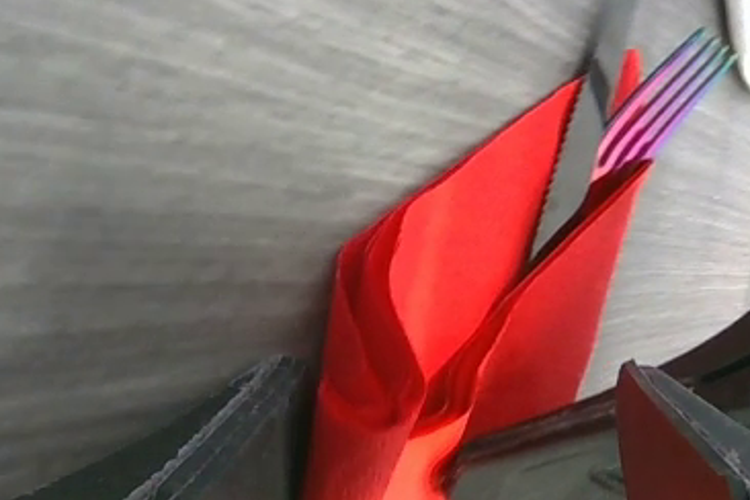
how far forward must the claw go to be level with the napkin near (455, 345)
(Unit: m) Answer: About 0.033m.
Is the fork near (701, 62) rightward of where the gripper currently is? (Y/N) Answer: Y.
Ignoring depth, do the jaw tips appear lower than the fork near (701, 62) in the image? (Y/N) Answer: Y.
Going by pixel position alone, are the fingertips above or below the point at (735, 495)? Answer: Above.
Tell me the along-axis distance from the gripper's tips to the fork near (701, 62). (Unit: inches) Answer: About 4.8in.
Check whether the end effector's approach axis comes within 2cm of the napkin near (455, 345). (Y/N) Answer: N.
